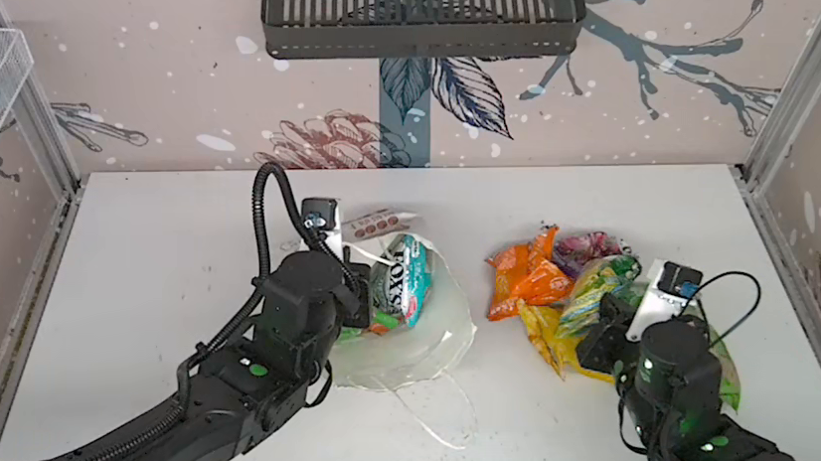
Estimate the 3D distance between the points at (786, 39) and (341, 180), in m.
0.720
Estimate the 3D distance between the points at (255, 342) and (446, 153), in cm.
67.8
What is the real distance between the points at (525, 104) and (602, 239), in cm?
27.5
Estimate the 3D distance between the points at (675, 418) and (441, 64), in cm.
66.1
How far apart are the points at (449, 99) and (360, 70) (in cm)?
15.6
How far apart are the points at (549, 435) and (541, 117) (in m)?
0.526
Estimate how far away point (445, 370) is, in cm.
86.0
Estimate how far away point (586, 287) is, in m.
0.867
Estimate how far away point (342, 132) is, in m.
1.215
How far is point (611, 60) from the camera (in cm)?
110.7
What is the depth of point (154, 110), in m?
1.175
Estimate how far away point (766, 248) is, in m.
1.128
